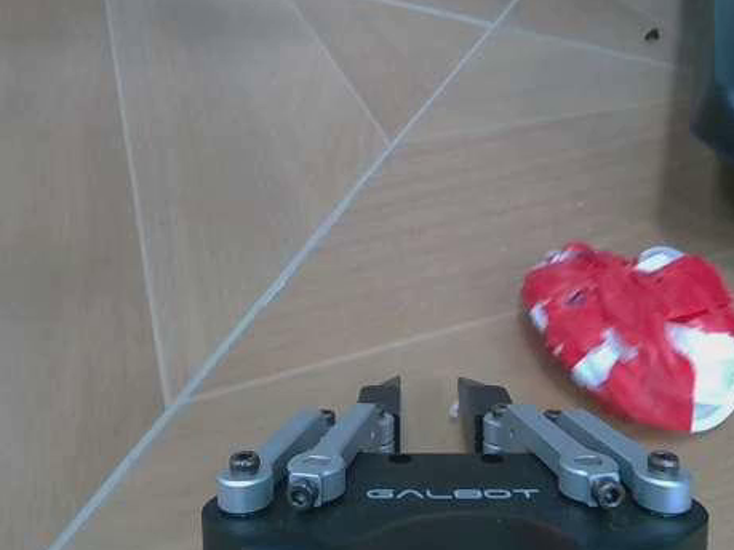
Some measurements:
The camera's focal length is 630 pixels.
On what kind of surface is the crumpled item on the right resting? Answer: It is resting on a brownish floor divided by pale lines.
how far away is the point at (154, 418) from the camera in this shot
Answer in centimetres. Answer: 22.8 cm.
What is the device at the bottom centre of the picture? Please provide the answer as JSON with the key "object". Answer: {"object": "robotic gripper"}
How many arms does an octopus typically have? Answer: Eight arms
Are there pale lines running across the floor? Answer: Yes, pale lines run across the floor.
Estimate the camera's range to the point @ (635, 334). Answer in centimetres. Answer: 22.0 cm.
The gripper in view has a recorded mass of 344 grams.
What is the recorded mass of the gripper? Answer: 344 grams
